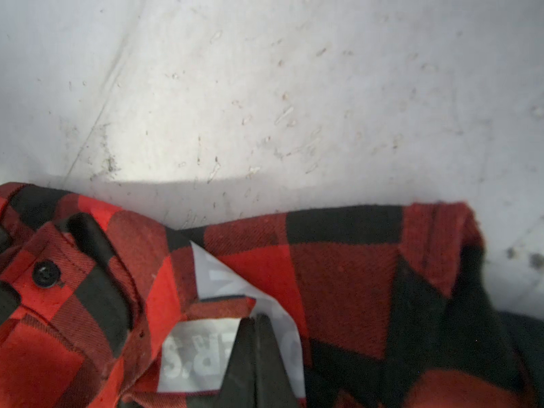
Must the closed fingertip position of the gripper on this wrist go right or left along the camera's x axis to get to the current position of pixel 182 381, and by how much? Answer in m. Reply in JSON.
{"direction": "left", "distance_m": 0.033}

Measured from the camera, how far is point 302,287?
0.281ft

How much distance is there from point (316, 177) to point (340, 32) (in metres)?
0.046

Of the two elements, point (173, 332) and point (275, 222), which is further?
point (173, 332)

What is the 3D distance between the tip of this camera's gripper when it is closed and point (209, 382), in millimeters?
34

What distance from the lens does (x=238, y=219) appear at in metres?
0.097

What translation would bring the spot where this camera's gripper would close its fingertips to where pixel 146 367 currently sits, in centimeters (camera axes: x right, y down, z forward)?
(-5.1, 2.4, 1.0)

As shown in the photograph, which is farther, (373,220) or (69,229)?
(69,229)

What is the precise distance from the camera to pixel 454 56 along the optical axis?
7.1 cm

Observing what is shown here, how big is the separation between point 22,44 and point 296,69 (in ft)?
0.527

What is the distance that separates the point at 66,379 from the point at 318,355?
11.3 centimetres

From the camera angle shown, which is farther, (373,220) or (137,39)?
(137,39)

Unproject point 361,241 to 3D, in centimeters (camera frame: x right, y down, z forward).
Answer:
(2.7, 1.1, 7.3)

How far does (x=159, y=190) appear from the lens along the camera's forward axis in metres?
0.110

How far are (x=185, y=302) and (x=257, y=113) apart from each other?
0.079 metres

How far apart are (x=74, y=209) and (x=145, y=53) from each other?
0.275 feet

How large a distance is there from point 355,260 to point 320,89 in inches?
2.19

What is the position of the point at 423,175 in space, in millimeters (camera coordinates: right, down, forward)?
(49, -9, 79)

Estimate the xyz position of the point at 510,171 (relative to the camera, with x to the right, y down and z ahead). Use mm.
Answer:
(70, -9, 73)

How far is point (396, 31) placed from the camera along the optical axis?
73 millimetres

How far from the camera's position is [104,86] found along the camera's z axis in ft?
0.351

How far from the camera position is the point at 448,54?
7.1cm

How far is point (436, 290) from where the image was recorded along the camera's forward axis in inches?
2.56

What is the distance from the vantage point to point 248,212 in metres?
0.099

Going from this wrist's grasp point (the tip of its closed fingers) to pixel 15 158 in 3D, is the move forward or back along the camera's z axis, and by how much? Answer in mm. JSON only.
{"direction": "forward", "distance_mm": 44}
